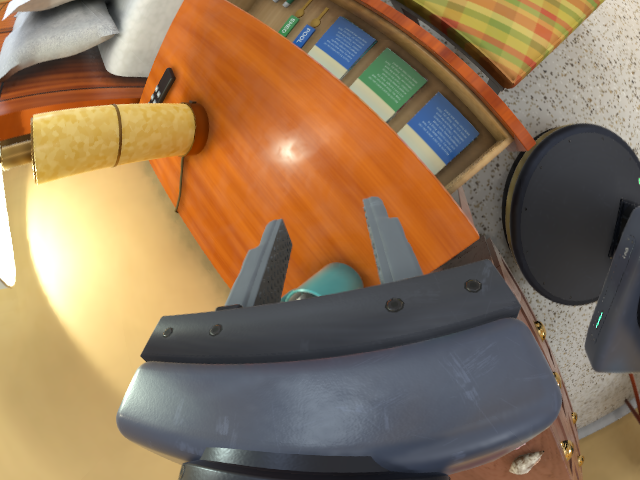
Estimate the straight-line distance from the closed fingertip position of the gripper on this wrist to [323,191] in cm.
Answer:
21.6

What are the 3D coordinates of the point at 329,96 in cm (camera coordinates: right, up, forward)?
(1.3, 19.3, 31.3)

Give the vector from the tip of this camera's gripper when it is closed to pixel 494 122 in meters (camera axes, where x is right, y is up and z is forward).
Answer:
(0.237, 0.151, 0.120)

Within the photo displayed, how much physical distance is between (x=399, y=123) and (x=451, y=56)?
17.3 cm

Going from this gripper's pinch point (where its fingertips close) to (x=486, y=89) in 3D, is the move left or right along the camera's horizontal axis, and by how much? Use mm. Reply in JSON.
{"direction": "right", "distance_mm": 214}

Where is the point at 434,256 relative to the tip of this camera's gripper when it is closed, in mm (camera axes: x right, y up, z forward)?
(145, -32, 159)

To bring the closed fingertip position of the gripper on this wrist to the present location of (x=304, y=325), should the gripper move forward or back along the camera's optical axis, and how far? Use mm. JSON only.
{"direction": "back", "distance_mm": 93}

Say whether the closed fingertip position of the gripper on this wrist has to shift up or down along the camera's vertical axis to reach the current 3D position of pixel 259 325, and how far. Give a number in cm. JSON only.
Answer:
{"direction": "down", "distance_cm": 3.3}

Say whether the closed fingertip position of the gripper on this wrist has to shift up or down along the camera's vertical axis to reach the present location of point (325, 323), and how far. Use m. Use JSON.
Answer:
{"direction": "down", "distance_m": 0.031}

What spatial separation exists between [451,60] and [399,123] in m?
0.170

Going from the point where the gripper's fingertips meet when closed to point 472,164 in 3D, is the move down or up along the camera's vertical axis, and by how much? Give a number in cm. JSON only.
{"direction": "up", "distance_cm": 11.4}

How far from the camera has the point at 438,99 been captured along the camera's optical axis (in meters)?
0.367

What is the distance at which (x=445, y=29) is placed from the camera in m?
0.405

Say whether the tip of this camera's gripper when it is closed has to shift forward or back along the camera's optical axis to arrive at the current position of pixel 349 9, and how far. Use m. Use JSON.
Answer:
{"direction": "forward", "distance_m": 0.201}

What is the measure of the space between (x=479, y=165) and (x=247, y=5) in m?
0.653

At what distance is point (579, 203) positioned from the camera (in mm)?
474

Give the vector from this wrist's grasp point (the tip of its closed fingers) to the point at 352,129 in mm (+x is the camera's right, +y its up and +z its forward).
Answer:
(39, 133, 159)

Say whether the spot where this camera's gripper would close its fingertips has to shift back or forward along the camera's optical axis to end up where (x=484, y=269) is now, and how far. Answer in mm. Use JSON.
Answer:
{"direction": "back", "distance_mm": 97}

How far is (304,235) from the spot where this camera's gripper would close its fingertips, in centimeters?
24.9

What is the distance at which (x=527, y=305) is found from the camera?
0.736 metres
